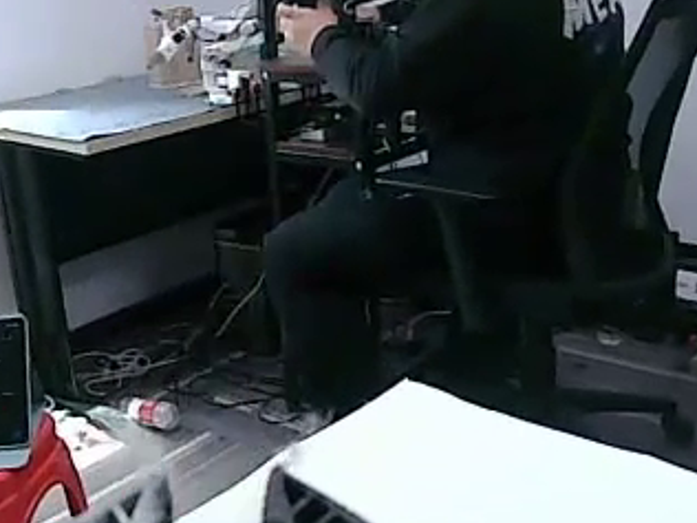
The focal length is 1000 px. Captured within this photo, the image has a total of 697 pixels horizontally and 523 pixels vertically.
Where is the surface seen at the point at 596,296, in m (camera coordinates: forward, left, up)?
(1.570, -0.368, -0.054)

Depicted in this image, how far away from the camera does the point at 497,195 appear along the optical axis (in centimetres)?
150.5

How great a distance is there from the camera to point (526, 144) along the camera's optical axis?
1507mm

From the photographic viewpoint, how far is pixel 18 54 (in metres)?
2.175

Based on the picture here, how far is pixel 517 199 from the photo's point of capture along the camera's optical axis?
152.9 centimetres

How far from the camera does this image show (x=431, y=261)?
163.8 cm

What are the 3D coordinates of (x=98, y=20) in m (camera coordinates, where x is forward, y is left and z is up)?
(2.321, 0.586, 0.566)

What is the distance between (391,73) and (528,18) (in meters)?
0.197

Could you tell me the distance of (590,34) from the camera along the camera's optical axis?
148.2cm

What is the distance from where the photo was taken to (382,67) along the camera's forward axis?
1.490 metres

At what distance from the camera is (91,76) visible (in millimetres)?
2328

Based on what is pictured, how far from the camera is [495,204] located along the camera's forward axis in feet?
5.001

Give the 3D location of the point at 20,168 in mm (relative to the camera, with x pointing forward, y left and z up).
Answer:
(2077, 696, 200)
